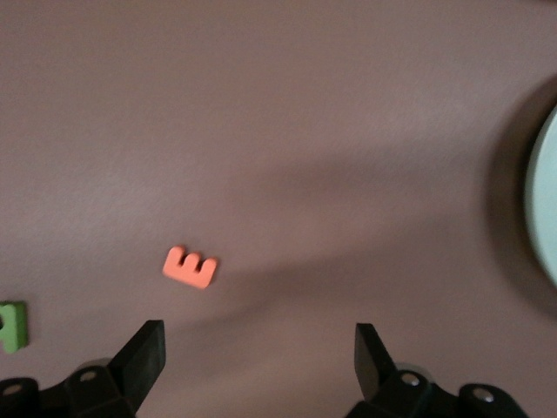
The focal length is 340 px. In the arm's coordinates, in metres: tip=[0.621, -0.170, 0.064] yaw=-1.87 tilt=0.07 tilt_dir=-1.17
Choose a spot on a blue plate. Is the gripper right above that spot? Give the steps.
Blue plate: pixel (540, 193)
Spot straight below the gripper: (260, 299)
Offset right in the image: about 0.195 m
Offset up in the image: about 0.069 m
Image right, in the arm's axes = (cos(yaw), sin(yaw)) = (cos(-1.87), sin(-1.87)) = (-0.295, -0.956)
Image up, in the arm's axes = (-sin(yaw), cos(yaw)) = (0.956, -0.295)
Move = offset right * image right + offset up * image up = 0.195 * (-0.295, -0.956) + 0.069 * (0.956, -0.295) = (0.008, -0.207) m
Goal = tip + move = (0.621, -0.170) + (0.008, -0.207) = (0.629, -0.377) m
Distance to move = sqrt(0.008^2 + (-0.207)^2) = 0.207 m
Lined up (within 0.02 m)? 0.207 >= 0.02, so no
